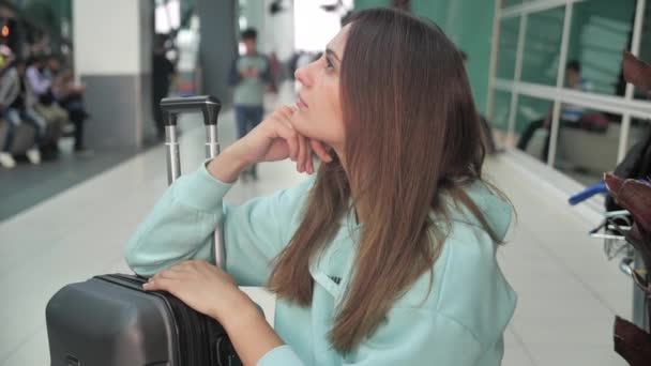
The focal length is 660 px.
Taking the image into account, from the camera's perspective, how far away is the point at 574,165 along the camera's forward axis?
639cm

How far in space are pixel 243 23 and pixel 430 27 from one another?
24.1m

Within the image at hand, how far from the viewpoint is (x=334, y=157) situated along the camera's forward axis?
1.25 meters

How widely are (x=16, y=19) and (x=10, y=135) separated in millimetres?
1371

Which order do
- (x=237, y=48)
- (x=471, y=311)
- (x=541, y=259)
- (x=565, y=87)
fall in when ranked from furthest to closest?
(x=237, y=48), (x=565, y=87), (x=541, y=259), (x=471, y=311)

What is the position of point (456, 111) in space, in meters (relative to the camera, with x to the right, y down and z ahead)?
(0.20, -0.11, 0.99)

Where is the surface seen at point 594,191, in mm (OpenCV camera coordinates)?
(950, 28, 2340)

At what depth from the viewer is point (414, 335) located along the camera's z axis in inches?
35.0

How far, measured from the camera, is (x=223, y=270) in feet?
4.34

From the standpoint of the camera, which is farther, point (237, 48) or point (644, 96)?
point (237, 48)

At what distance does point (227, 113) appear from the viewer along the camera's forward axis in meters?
14.5

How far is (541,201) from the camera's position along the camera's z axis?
6.15 m

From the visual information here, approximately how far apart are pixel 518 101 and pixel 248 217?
8190 millimetres

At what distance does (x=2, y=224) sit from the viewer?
4871 millimetres

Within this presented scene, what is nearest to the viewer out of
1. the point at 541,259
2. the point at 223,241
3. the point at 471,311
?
the point at 471,311

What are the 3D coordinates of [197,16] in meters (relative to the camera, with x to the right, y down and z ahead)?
(-3.24, -4.22, 16.81)

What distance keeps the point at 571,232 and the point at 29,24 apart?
654cm

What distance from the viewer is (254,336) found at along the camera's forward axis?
1.03 meters

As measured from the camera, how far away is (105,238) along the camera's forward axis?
14.9 feet

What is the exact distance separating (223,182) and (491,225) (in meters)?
0.50

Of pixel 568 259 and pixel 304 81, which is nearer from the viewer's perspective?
pixel 304 81

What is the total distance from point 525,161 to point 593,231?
19.7 ft

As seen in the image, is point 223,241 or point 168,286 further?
point 223,241
